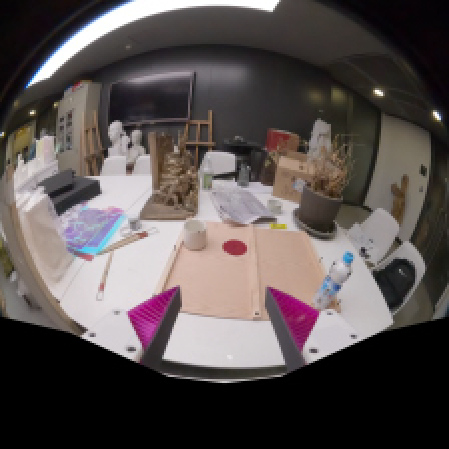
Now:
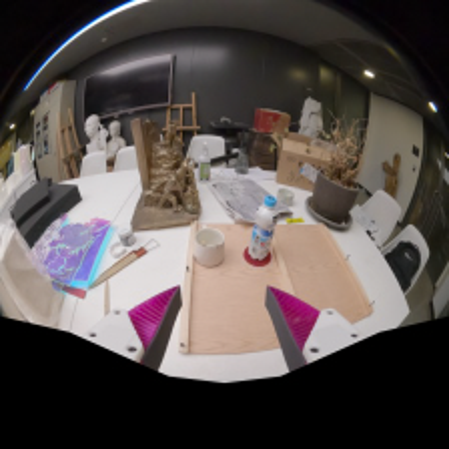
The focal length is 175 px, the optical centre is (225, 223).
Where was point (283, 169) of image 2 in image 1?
[278, 184]
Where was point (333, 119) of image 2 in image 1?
[344, 141]
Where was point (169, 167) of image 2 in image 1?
[176, 174]
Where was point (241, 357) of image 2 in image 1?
[199, 318]
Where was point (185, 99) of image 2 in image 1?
[203, 116]
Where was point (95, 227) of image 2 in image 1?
[110, 213]
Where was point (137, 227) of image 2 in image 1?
[144, 217]
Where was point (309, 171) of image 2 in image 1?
[300, 186]
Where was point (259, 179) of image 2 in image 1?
[256, 192]
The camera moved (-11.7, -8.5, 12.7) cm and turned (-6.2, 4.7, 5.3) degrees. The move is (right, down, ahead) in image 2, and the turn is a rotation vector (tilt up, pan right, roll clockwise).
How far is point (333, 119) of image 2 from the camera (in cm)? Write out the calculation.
Match in image 1: (344, 141)
Lens distortion: too large to triangulate
Depth ≈ 233.2 cm
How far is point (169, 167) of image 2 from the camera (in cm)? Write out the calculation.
Match in image 1: (176, 174)
Lens distortion: too large to triangulate
Depth ≈ 68.1 cm
